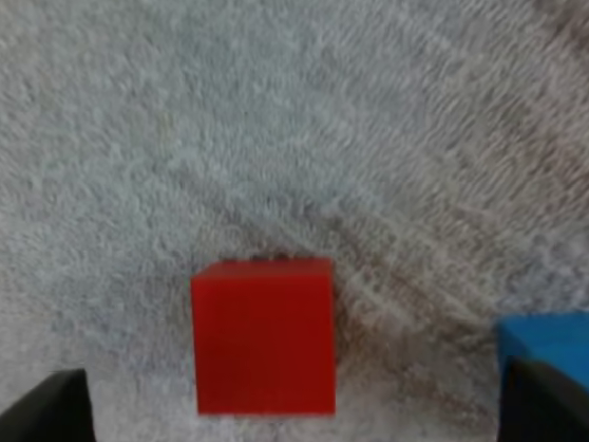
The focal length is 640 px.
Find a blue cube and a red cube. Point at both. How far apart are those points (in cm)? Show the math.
Blue cube: at (546, 348), depth ≈ 17.7 cm
Red cube: at (264, 337), depth ≈ 17.0 cm
Offset in the image plane ≈ 7.7 cm
Depth offset = 17.7 − 17.0 = 0.7 cm
Straight-line distance = √(offset in the image plane² + depth offset²) = √(7.7² + 0.7²) = 7.7 cm
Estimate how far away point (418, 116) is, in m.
0.196
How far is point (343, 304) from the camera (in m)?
0.202
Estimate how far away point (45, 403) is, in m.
0.089
